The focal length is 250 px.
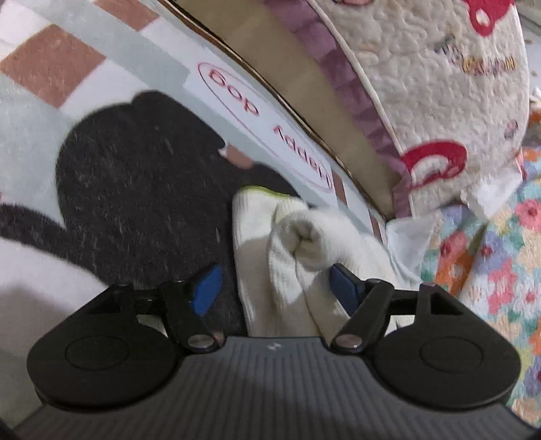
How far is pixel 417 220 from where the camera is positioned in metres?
0.646

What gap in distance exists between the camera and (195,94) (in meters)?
0.209

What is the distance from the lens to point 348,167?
529 mm

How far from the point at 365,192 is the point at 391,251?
18.3cm

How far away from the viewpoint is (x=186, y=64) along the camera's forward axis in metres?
0.215

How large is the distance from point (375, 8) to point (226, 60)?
0.228 m

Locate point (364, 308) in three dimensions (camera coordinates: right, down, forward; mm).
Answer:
(31, 33, 77)

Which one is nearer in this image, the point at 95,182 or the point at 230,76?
the point at 95,182

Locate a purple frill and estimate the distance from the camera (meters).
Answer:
[354, 89], 0.360 meters

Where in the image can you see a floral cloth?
(500, 254)

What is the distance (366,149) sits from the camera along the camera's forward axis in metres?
0.486

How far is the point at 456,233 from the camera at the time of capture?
2.029ft

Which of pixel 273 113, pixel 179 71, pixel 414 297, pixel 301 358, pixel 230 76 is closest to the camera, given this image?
pixel 301 358

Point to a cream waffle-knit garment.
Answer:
(271,271)

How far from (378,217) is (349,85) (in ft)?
1.250

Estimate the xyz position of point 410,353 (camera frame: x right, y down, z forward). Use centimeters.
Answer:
(3.6, 3.7, 5.0)

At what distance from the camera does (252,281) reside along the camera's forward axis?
15.9cm

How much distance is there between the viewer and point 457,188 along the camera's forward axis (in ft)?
1.891

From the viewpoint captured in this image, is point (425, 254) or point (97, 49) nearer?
point (97, 49)

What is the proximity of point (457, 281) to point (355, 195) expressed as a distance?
515mm
